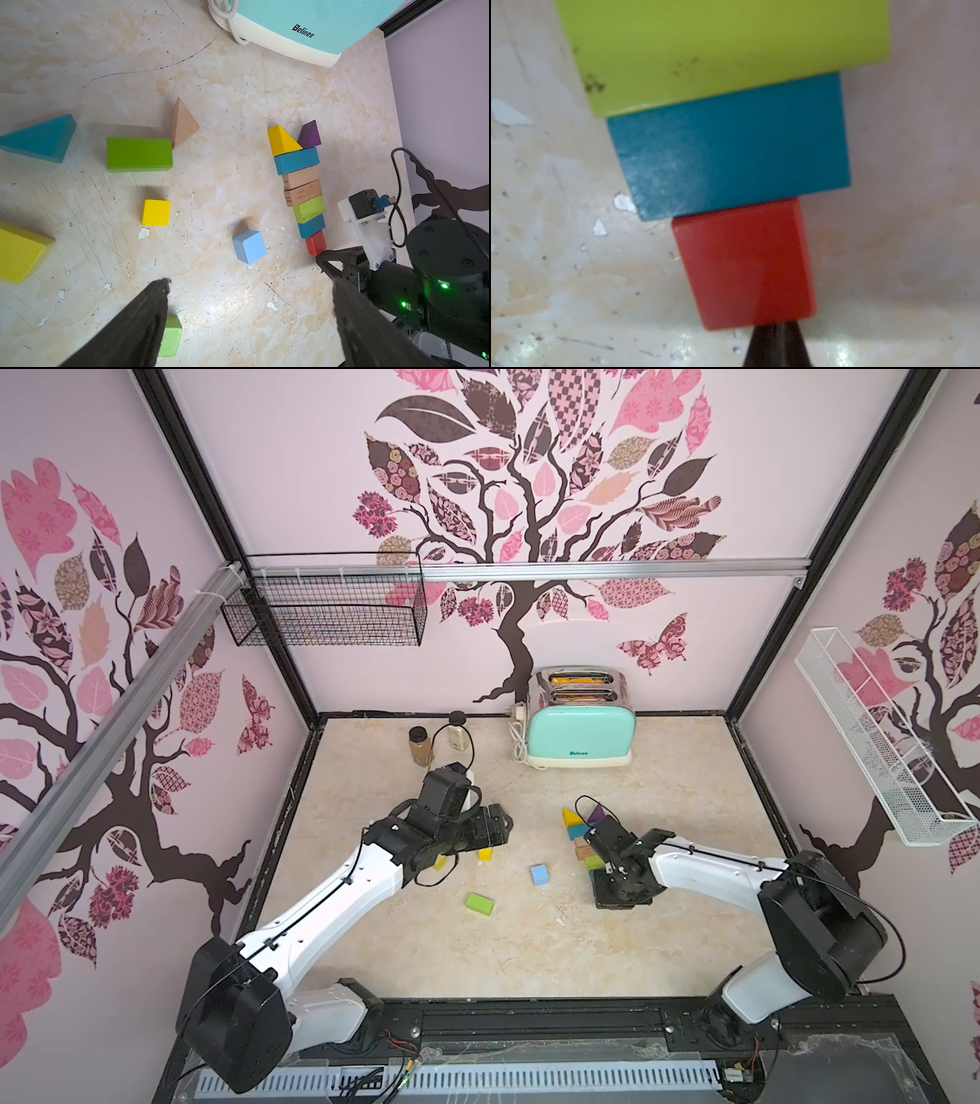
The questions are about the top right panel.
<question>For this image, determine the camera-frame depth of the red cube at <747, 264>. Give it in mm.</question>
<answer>73 mm</answer>
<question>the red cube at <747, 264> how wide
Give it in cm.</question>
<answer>3.0 cm</answer>
